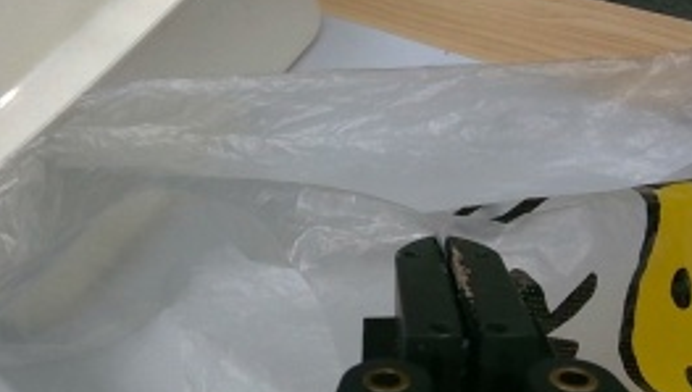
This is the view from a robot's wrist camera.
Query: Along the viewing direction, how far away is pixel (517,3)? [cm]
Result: 37.9 cm
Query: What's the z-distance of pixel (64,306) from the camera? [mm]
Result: 299 mm
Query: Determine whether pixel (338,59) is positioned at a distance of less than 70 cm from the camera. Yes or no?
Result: yes
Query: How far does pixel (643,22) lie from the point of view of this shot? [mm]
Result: 345 mm
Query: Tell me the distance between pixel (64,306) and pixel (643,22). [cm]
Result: 36.7 cm
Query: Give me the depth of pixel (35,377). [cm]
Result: 28.4 cm
